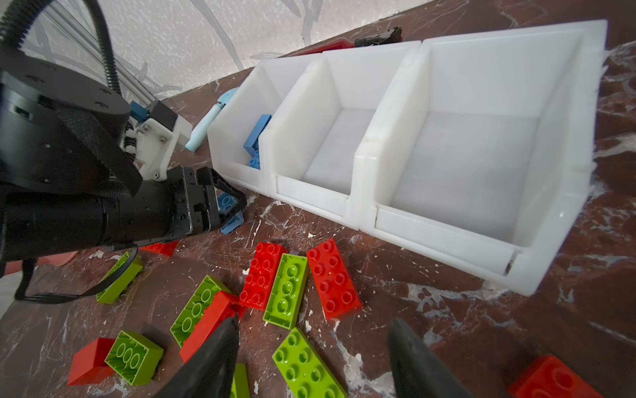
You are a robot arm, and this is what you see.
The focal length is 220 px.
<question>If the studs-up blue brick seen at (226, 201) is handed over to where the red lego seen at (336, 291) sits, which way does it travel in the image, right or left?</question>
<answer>right</answer>
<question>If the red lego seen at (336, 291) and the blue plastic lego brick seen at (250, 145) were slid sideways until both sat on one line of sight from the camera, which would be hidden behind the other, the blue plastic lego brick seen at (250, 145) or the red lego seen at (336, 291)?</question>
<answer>the blue plastic lego brick</answer>
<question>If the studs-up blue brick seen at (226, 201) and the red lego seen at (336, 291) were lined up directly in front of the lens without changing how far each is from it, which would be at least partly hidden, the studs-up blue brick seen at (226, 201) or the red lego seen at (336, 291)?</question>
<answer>the studs-up blue brick</answer>
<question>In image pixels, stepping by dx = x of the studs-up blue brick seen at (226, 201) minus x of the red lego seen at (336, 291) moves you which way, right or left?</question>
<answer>left</answer>
